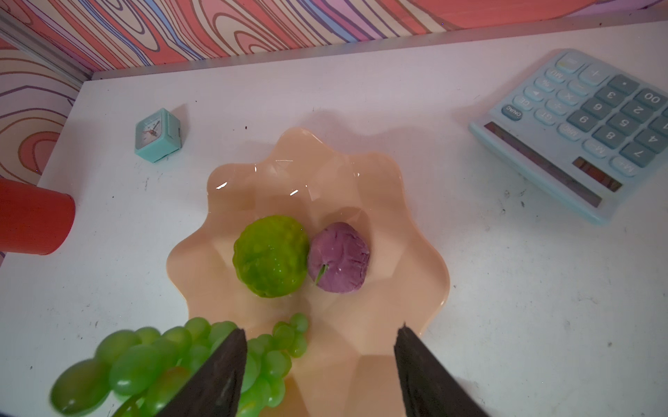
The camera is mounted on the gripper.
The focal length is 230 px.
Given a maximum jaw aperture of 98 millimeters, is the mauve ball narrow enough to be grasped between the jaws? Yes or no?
yes
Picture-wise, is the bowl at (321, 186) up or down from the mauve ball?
up
